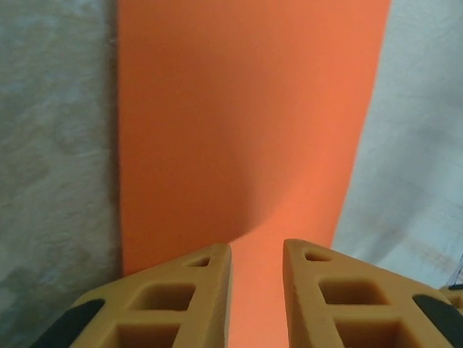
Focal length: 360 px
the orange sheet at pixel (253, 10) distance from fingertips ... 0.062m
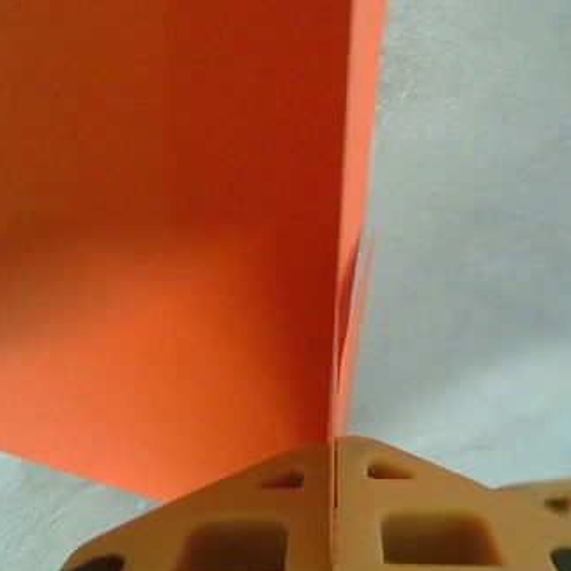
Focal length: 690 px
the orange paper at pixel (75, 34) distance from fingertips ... 0.065m
